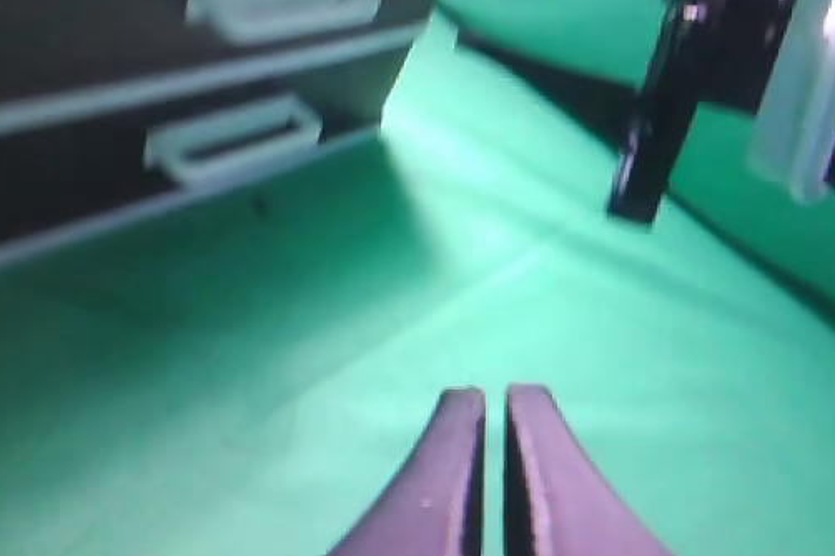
At its longest, the white handle seen at [177, 145] measures roughly 10 cm.
From the lens, the white handle seen at [177, 145] is about 44 cm away.
